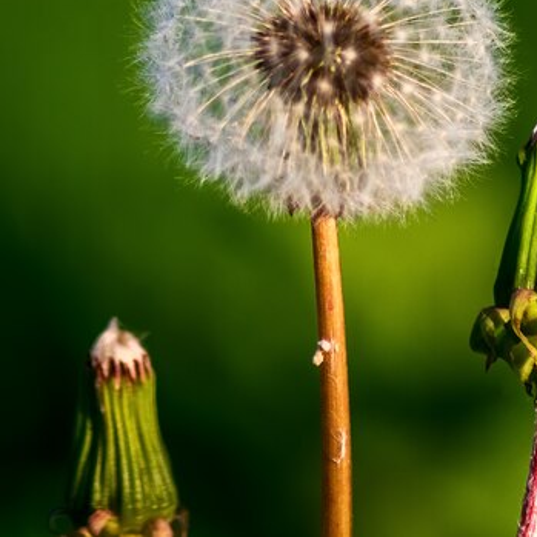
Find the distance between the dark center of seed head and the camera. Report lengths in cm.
26.5 cm

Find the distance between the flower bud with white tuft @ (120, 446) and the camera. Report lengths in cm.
23.0 cm

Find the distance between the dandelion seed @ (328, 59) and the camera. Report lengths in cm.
26.4 cm

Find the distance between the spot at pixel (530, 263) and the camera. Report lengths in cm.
24.4 cm

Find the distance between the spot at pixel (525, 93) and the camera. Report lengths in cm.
36.5 cm

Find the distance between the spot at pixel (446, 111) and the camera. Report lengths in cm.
28.1 cm

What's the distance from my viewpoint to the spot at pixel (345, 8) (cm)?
27.4 cm

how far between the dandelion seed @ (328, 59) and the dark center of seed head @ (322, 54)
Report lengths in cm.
0.1 cm

